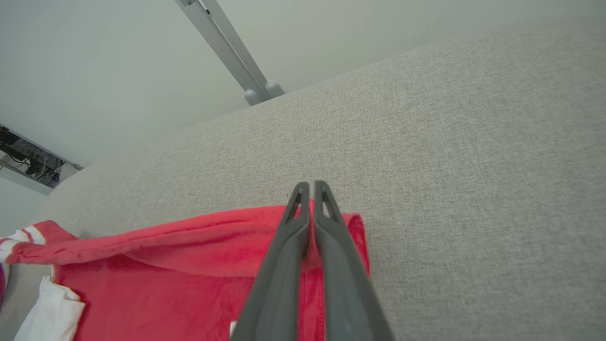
I want to know how far the spot at pixel 406,104 is from the camera.
It's roughly 9.0 inches from the lens.
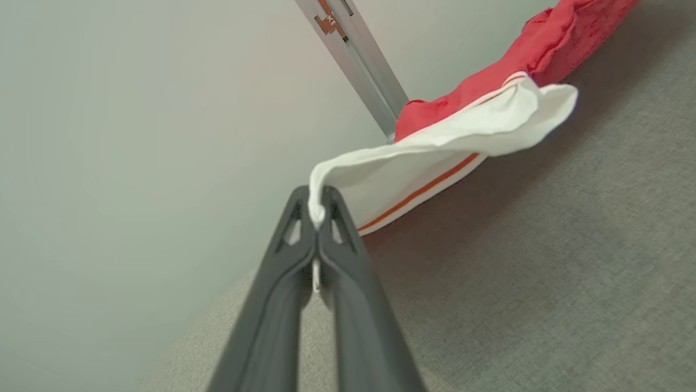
I want to know how far the spot at pixel 159,62 is from the camera.
It's roughly 21.8 inches from the lens.
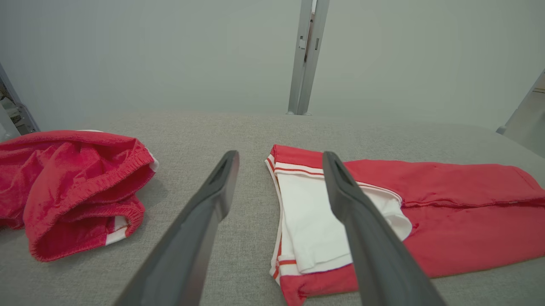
I want to know how far the spot at pixel 66,242 is from the camera.
It's roughly 7.5 inches from the lens.
